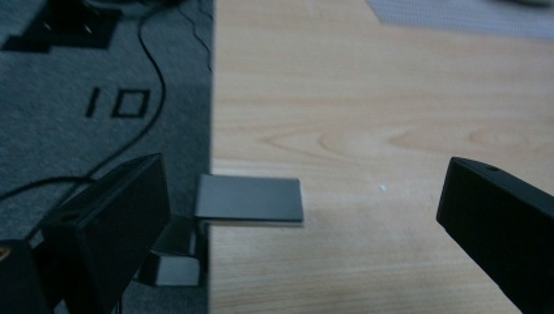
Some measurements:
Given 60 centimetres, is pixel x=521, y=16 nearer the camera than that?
yes
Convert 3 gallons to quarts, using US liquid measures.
Three US gallons equal 12 quarts.
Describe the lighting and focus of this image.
Dim and slightly blurry.
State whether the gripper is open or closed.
The gripper is open, with its two jaws wide apart.
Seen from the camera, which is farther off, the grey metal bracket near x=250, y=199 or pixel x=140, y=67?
pixel x=140, y=67
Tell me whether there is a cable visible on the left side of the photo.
Yes, a black cable.
